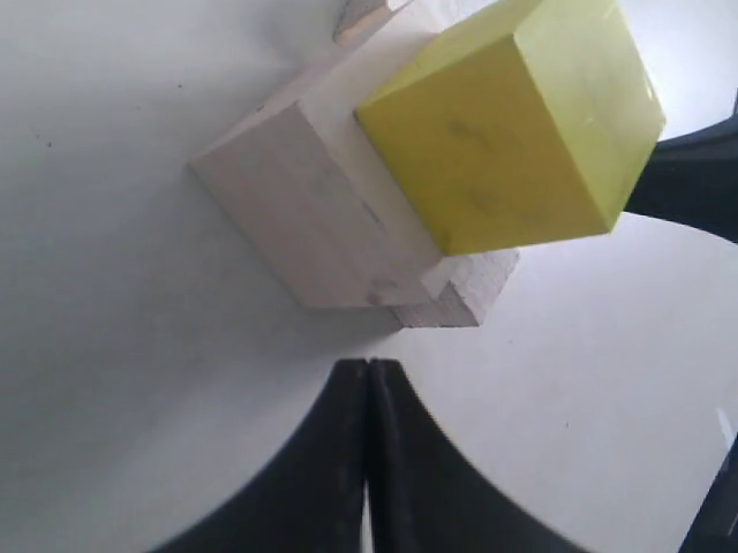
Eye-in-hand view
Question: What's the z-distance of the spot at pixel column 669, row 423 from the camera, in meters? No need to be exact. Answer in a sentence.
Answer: The z-distance from the camera to the spot at pixel column 669, row 423 is 0.46 meters.

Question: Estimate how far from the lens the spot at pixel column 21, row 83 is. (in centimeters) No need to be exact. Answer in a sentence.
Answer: The spot at pixel column 21, row 83 is at a depth of 19 centimeters.

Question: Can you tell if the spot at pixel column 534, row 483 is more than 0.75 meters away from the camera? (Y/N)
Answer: N

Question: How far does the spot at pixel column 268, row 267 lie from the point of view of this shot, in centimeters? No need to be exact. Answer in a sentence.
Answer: Relative to the camera, the spot at pixel column 268, row 267 sits at a depth of 24 centimeters.

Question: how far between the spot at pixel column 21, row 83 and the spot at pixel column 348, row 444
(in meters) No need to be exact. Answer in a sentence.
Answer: A straight line from the spot at pixel column 21, row 83 to the spot at pixel column 348, row 444 would be 0.18 meters long.

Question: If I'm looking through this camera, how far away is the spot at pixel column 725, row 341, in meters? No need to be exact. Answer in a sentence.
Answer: Seen from the camera, the spot at pixel column 725, row 341 lies at a depth of 0.56 meters.

